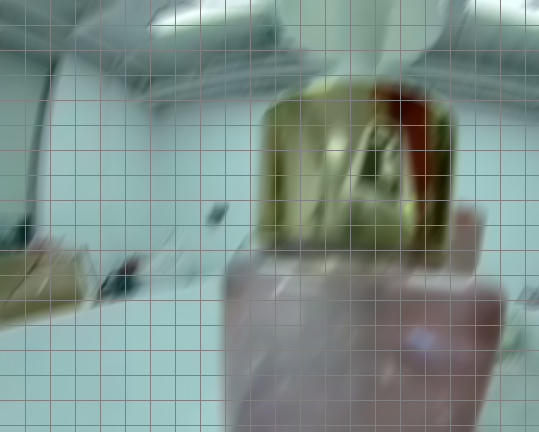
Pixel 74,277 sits 5.0 ft from the camera.
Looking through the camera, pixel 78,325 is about 2.1 ft away.
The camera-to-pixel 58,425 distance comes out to 1.4 ft.
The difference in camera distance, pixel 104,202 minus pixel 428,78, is 2.6 ft.
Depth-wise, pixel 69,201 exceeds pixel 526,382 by 5.3 ft.
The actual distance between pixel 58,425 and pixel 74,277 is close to 4.2 ft.
